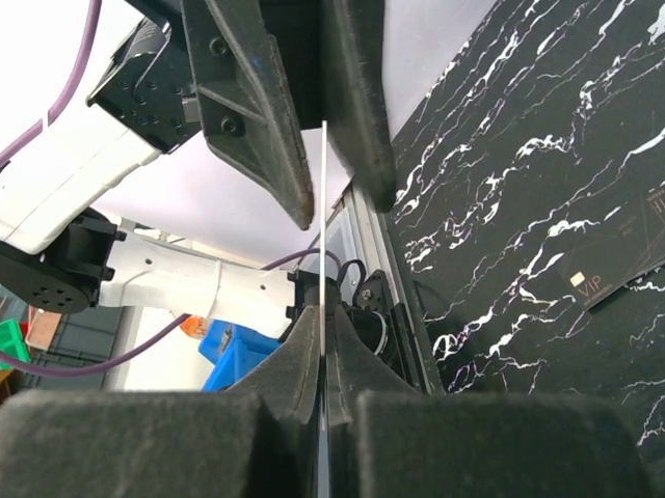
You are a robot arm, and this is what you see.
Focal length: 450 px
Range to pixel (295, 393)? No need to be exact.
8 centimeters

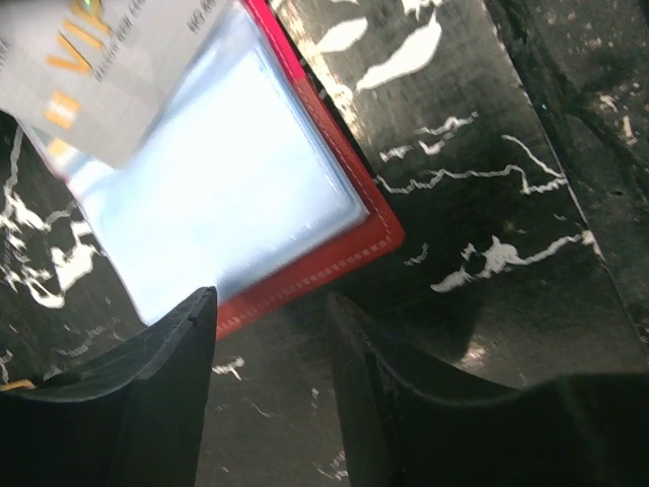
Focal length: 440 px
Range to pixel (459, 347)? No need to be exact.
15 centimeters

